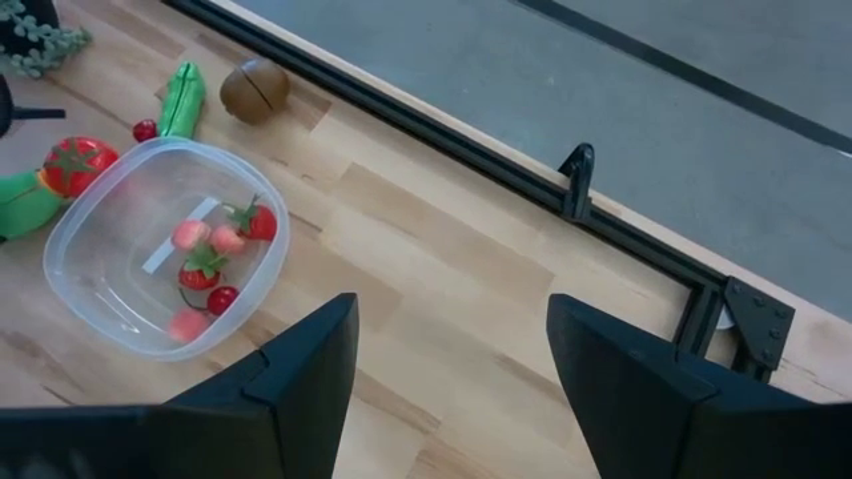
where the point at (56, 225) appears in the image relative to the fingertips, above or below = above
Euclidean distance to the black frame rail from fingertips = 15.0in
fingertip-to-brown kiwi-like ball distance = 14.6in
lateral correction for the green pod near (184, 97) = 9.5in to the left
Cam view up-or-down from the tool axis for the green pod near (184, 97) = up
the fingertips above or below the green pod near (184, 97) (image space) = below
